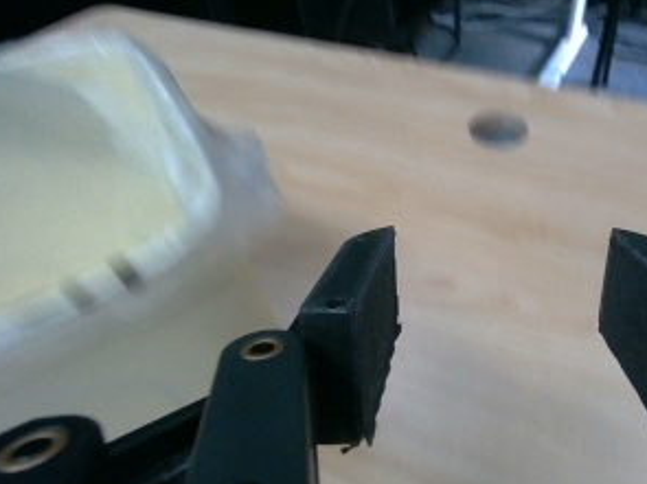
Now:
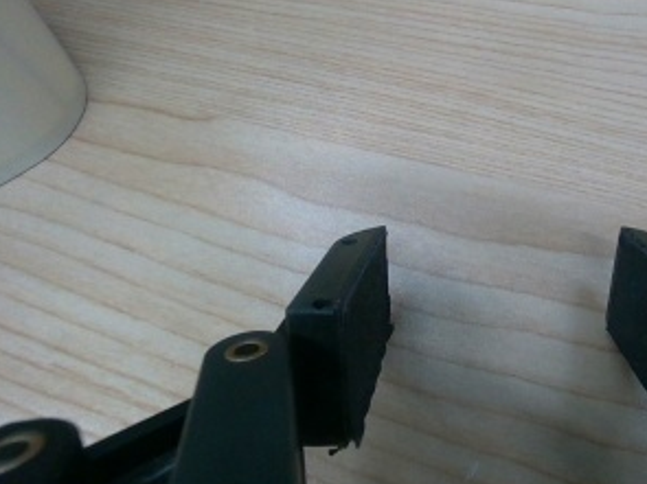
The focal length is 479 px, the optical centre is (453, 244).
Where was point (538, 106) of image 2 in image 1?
[578, 432]
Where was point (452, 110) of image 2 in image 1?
[525, 429]
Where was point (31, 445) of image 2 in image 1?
on the gripper
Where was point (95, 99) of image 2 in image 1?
hidden
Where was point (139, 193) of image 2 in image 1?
[335, 470]
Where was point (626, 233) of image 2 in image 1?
on the gripper
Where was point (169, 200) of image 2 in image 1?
[353, 478]
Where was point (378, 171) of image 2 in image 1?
[479, 472]
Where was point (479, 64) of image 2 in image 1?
[541, 394]
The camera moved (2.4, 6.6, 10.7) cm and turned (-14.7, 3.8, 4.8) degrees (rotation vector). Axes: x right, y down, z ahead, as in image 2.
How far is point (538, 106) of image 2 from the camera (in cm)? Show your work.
Same point in image 1: (578, 432)
Lens distortion: small
With the camera's turn undone = (578, 432) rotated by (14.7, -3.8, -4.8) degrees = (547, 290)
Parallax in y = 290 − 106 = 184 px
Pixels from centre = 290 − 244 = 46 px
Depth = (focal length × move down − pixels from centre × move ahead) ÷ parallax = (479 × 6.6 − 46 × 10.7) ÷ 184 = (3161.4 − 492.2) ÷ 184 = 2669.2 ÷ 184 = 14.5 cm
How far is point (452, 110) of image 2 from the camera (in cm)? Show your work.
Same point in image 1: (525, 429)
Lens distortion: small
With the camera's turn undone = (525, 429) rotated by (14.7, -3.8, -4.8) degrees = (499, 292)
Parallax in y = 292 − 110 = 182 px
Pixels from centre = 292 − 244 = 48 px
Depth = (focal length × move down − pixels from centre × move ahead) ÷ parallax = (479 × 6.6 − 48 × 10.7) ÷ 182 = (3161.4 − 513.6) ÷ 182 = 2647.8 ÷ 182 = 14.5 cm
